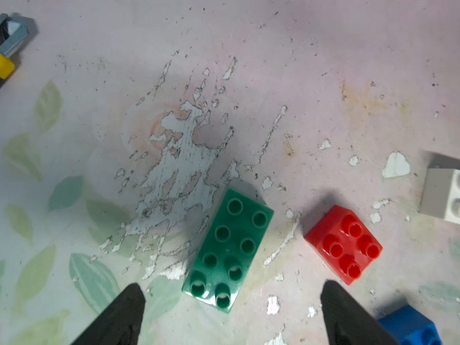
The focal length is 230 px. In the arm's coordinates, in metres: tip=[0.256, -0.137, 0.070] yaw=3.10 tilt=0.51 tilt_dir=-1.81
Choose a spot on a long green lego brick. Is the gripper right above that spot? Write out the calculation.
Long green lego brick: at (227, 249)
Where the gripper would land: (225, 249)
Gap right in the image ≈ 0.002 m
Gap up in the image ≈ 0.000 m
Image right, in the arm's axes = (cos(yaw), sin(yaw)) = (cos(3.10), sin(3.10)) = (-0.999, 0.042)
Image up, in the arm's axes = (-sin(yaw), cos(yaw)) = (-0.042, -0.999)
Move = gap right · image right + gap up · image up = 0.002 · (-0.999, 0.042) + 0.000 · (-0.042, -0.999) = (-0.002, 0.000) m
New position = tip + move = (0.256, -0.137) + (-0.002, 0.000) = (0.254, -0.137) m
Distance to move = √((-0.002)² + 0.000²) = 0.002 m
Lined up (within 0.02 m)? 0.002 < 0.02, so yes
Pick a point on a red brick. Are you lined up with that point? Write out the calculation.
Red brick: at (343, 243)
Where the gripper would land: (225, 249)
Gap right in the image ≈ 0.072 m
Gap up in the image ≈ 0.000 m
Image right, in the arm's axes = (cos(yaw), sin(yaw)) = (cos(3.10), sin(3.10)) = (-0.999, 0.042)
Image up, in the arm's axes = (-sin(yaw), cos(yaw)) = (-0.042, -0.999)
Move = gap right · image right + gap up · image up = 0.072 · (-0.999, 0.042) + 0.000 · (-0.042, -0.999) = (-0.072, 0.003) m
New position = tip + move = (0.256, -0.137) + (-0.072, 0.003) = (0.184, -0.134) m
Distance to move = √((-0.072)² + 0.003²) = 0.072 m
Lined up (within 0.02 m)? 0.072 ≥ 0.02, so no
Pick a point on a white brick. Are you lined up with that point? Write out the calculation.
White brick: at (458, 199)
Where the gripper would land: (225, 249)
Gap right in the image ≈ 0.148 m
Gap up in the image ≈ 0.024 m
Image right, in the arm's axes = (cos(yaw), sin(yaw)) = (cos(3.10), sin(3.10)) = (-0.999, 0.042)
Image up, in the arm's axes = (-sin(yaw), cos(yaw)) = (-0.042, -0.999)
Move = gap right · image right + gap up · image up = 0.148 · (-0.999, 0.042) + 0.024 · (-0.042, -0.999) = (-0.149, -0.018) m
New position = tip + move = (0.256, -0.137) + (-0.149, -0.018) = (0.107, -0.155) m
Distance to move = √((-0.149)² + (-0.018)²) = 0.150 m
Lined up (within 0.02 m)? 0.150 ≥ 0.02, so no
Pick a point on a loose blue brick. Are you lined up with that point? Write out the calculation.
Loose blue brick: at (408, 327)
Where the gripper would land: (225, 249)
Gap right in the image ≈ 0.118 m
Gap up in the image ≈ -0.052 m
Image right, in the arm's axes = (cos(yaw), sin(yaw)) = (cos(3.10), sin(3.10)) = (-0.999, 0.042)
Image up, in the arm's axes = (-sin(yaw), cos(yaw)) = (-0.042, -0.999)
Move = gap right · image right + gap up · image up = 0.118 · (-0.999, 0.042) + (-0.052) · (-0.042, -0.999) = (-0.116, 0.057) m
New position = tip + move = (0.256, -0.137) + (-0.116, 0.057) = (0.140, -0.080) m
Distance to move = √((-0.116)² + 0.057²) = 0.129 m
Lined up (within 0.02 m)? 0.129 ≥ 0.02, so no
